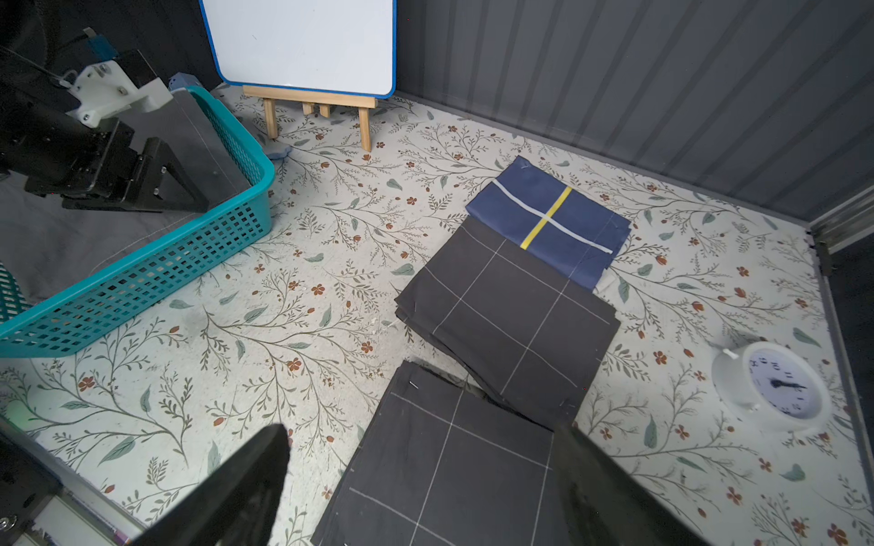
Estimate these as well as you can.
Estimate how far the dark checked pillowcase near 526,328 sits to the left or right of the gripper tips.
12.4 centimetres to the right
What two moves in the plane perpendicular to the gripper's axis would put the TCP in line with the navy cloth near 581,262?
21.4 centimetres to the right / 9.5 centimetres down
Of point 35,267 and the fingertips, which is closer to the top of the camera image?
point 35,267
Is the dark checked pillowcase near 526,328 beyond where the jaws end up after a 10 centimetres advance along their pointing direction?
yes
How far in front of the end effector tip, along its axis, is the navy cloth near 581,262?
approximately 32.0 centimetres
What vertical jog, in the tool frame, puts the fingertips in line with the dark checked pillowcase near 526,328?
14.4 centimetres down
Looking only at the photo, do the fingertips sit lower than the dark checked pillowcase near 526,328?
yes
